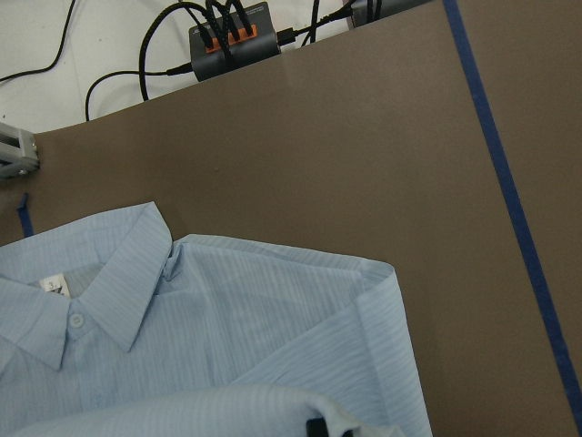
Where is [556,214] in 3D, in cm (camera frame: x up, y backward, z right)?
(0.2, -30.3, 19.1)

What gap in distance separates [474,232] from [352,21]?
0.759 feet

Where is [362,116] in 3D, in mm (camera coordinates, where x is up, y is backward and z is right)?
(80, -337, 56)

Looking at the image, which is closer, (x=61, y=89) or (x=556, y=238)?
(x=556, y=238)

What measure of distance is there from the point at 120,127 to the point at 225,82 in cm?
10.2

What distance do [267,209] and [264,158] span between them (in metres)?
0.043

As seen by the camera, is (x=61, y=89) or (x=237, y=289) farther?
(x=61, y=89)

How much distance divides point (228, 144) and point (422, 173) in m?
0.159

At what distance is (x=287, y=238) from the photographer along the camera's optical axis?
0.338 m

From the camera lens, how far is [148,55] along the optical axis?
49.1cm

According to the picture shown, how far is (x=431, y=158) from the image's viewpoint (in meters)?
0.324

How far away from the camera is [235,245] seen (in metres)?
0.344

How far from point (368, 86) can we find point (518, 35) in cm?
11.8

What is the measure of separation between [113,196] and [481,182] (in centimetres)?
30.4

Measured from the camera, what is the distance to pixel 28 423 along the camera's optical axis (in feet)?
1.180

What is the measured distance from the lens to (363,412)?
1.013 feet

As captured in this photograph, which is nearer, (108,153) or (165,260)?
(165,260)

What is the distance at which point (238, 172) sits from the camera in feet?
1.151

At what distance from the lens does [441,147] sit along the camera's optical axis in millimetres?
323

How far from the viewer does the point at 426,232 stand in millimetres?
319

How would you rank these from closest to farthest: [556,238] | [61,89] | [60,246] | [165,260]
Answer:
[556,238] < [165,260] < [60,246] < [61,89]

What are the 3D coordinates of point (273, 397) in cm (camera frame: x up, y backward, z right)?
(-7.6, -17.8, -0.8)

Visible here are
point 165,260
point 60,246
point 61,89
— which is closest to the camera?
point 165,260
